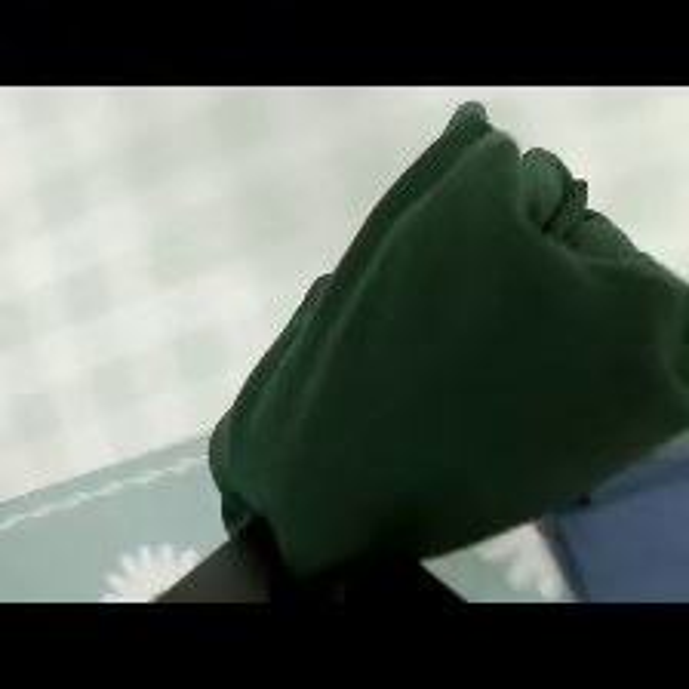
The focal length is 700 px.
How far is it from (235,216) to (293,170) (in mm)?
56

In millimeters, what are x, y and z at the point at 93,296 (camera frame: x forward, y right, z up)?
(580, -169, 71)

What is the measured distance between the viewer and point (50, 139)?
0.58 meters

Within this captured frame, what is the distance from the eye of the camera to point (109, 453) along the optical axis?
1.947 ft

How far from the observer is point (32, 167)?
0.59 metres

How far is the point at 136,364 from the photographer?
1.893 ft

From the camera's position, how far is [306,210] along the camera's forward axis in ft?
1.72

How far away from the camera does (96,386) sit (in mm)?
590

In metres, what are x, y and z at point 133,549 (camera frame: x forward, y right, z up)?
(0.598, -0.140, -0.141)

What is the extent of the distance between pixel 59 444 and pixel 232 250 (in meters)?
0.23

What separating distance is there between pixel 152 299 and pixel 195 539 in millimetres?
200

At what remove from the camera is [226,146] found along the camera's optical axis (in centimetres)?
53.7

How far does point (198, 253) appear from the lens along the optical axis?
1.809 ft

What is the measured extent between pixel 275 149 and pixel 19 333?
0.885 ft

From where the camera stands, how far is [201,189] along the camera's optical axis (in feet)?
1.79

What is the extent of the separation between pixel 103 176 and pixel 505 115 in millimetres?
311

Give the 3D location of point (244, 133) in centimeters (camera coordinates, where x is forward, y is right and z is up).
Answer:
(53.3, -4.1, 18.8)

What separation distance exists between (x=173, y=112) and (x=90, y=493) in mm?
321
